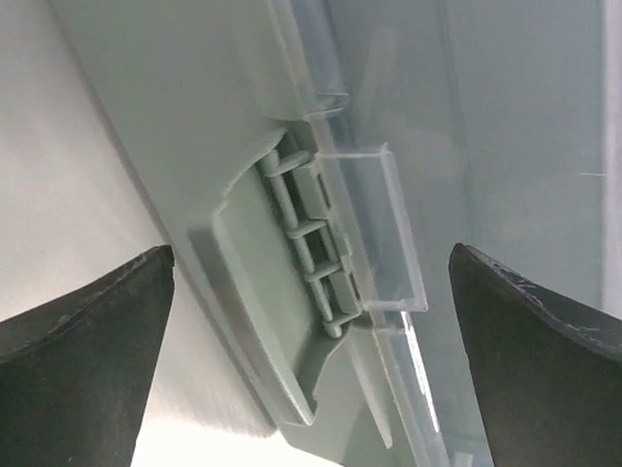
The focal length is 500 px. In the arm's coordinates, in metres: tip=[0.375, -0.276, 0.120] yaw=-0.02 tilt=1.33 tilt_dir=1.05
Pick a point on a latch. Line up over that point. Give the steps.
Latch: pixel (380, 234)
Where the gripper would land: (259, 255)
Offset right in the image ~ 0.029 m
Offset up in the image ~ 0.008 m
Image right, in the arm's axes = (cos(yaw), sin(yaw)) = (cos(-0.02), sin(-0.02)) = (1.000, -0.020)
Image up, in the arm's axes = (-sin(yaw), cos(yaw)) = (0.020, 1.000)
Move = offset right * image right + offset up * image up = 0.029 * (1.000, -0.020) + 0.008 * (0.020, 1.000) = (0.029, 0.007) m
New position = tip + move = (0.375, -0.276) + (0.029, 0.007) = (0.404, -0.269) m
Length of the move = sqrt(0.029**2 + 0.007**2) = 0.030 m
Lined up to begin with (within 0.02 m)? 0.030 >= 0.02, so no
